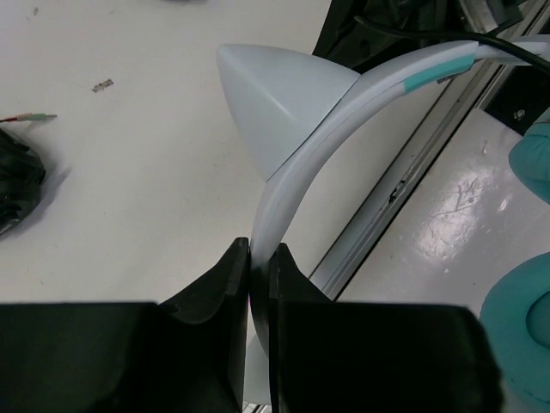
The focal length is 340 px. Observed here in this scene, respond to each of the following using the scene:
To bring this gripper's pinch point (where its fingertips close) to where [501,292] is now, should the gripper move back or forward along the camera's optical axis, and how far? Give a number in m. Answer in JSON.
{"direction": "forward", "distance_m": 0.023}

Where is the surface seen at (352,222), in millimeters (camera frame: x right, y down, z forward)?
(97, 16, 421)

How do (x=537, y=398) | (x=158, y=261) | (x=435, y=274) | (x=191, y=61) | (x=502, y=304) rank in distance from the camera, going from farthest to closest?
1. (x=191, y=61)
2. (x=158, y=261)
3. (x=435, y=274)
4. (x=502, y=304)
5. (x=537, y=398)

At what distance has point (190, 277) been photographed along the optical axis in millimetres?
422

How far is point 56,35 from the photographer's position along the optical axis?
1.595ft

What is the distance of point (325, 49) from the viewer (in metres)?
0.183

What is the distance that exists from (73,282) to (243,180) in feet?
0.837

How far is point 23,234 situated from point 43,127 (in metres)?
0.149

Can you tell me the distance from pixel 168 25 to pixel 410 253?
45.0cm

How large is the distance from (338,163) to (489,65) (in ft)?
0.787

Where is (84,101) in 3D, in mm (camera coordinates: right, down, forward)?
(-266, -152, 468)

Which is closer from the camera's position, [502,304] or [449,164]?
[502,304]

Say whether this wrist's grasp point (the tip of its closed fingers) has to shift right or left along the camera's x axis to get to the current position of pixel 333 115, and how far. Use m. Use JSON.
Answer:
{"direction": "right", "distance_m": 0.025}

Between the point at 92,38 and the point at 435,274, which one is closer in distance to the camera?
the point at 435,274

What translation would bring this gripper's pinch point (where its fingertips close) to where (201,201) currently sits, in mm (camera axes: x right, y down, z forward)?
(-89, -27, 286)

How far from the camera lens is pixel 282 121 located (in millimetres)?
113

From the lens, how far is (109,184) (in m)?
0.447

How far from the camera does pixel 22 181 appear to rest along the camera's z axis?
404mm

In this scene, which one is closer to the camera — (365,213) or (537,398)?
(537,398)

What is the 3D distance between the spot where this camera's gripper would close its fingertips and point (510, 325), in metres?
0.125

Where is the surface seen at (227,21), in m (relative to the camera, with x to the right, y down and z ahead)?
(-0.067, -0.264, 0.471)

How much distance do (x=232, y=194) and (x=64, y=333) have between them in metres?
0.405

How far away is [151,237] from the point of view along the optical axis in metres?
0.433

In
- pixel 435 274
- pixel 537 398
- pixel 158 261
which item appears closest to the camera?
pixel 537 398

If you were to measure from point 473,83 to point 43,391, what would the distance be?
52.6 centimetres

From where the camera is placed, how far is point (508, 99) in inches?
16.48

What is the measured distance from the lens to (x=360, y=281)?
0.402 meters
